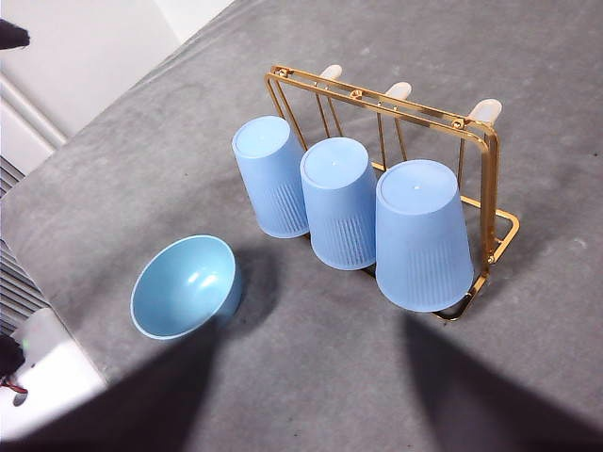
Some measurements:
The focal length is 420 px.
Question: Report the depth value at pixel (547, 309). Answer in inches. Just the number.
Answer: 14

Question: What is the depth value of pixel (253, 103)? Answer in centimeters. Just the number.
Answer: 71

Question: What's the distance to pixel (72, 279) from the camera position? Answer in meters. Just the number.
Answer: 0.60

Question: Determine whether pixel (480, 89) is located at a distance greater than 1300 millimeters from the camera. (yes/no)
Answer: No.

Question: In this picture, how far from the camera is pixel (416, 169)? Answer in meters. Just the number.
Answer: 0.31

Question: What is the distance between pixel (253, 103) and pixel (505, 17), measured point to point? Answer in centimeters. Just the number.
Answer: 40

